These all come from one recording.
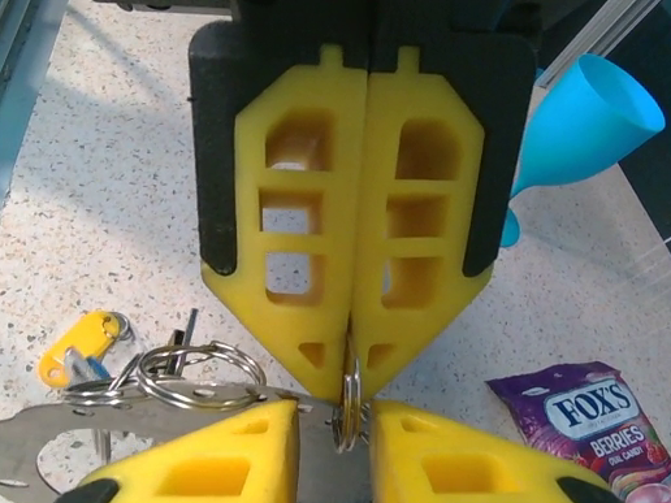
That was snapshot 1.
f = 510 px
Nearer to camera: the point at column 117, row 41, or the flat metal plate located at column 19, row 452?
Between the point at column 117, row 41 and the flat metal plate located at column 19, row 452, the one more in the foreground is the flat metal plate located at column 19, row 452.
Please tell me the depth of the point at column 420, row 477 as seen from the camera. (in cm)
Judging by eye, the point at column 420, row 477 is 7 cm from the camera.
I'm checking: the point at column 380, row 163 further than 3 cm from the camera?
yes
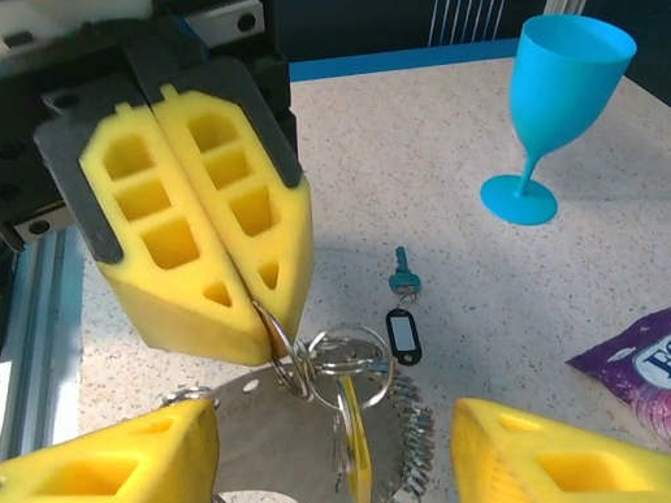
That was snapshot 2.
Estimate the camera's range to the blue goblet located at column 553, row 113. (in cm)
Looking through the camera, the blue goblet located at column 553, row 113 is about 40 cm away.
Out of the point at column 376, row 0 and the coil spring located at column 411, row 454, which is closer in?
When the point at column 376, row 0 and the coil spring located at column 411, row 454 are compared by distance to the camera, the closer is the coil spring located at column 411, row 454.
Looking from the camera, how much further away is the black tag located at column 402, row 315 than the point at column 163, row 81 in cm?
The range offset of the black tag located at column 402, row 315 beyond the point at column 163, row 81 is 28 cm.
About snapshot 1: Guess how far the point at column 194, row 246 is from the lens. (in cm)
The estimated depth of the point at column 194, row 246 from the camera is 35 cm.
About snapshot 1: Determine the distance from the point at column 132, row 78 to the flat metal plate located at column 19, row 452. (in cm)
From the point at column 132, row 78 to the flat metal plate located at column 19, row 452 it is 35 cm.
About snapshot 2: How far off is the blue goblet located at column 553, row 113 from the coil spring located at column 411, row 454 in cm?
From the coil spring located at column 411, row 454 to the blue goblet located at column 553, row 113 it is 34 cm.
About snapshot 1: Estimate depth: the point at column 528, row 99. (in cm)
The point at column 528, row 99 has a depth from the camera of 8 cm.
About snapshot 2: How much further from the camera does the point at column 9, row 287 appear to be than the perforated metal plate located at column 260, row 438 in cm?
Relative to the perforated metal plate located at column 260, row 438, the point at column 9, row 287 is further back by 27 cm.
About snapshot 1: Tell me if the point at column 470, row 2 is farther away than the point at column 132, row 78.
no
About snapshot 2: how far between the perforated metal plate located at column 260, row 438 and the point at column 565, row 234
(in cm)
From the perforated metal plate located at column 260, row 438 to the point at column 565, row 234 it is 42 cm.
